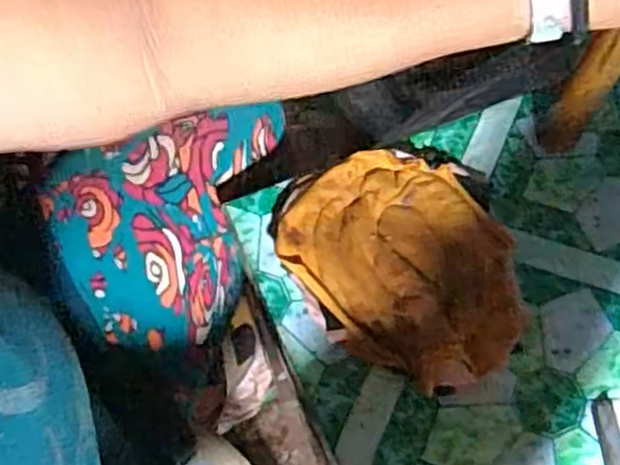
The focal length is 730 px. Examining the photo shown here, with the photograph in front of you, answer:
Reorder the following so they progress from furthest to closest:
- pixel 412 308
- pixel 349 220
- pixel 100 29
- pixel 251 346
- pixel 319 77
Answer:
pixel 251 346, pixel 349 220, pixel 412 308, pixel 319 77, pixel 100 29

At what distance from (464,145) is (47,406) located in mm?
328

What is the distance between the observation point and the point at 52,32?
0.29 metres

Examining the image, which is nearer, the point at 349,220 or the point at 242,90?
the point at 242,90

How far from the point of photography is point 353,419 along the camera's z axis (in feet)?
1.39

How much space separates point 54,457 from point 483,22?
9.67 inches

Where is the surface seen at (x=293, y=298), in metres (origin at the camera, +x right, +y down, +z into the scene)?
(-0.011, 0.041, 0.457)

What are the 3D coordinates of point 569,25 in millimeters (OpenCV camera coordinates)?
(111, -89, 314)

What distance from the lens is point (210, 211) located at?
1.690 ft

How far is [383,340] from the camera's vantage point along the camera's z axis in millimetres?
426

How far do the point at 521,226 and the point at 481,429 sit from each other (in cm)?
13.3

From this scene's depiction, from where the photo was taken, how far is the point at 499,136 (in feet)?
1.65

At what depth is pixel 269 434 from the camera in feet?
3.32

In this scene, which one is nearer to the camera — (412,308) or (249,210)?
(412,308)

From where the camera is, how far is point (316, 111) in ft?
2.30

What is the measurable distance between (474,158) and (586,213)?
0.264 feet

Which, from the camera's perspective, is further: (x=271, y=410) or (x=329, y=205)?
(x=271, y=410)

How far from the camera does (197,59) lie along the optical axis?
32.4 centimetres

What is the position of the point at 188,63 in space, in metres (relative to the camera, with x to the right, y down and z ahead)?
(-0.054, -0.075, 0.325)

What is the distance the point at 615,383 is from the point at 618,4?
230 mm

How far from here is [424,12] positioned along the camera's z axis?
318 mm

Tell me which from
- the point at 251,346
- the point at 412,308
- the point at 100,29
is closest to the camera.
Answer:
the point at 100,29

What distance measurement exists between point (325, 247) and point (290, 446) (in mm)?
609
